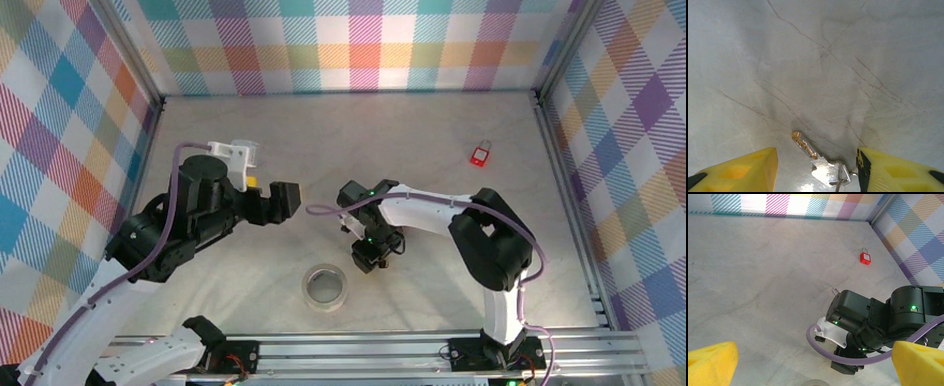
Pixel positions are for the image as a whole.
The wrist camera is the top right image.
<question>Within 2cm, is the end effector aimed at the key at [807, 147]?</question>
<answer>yes</answer>
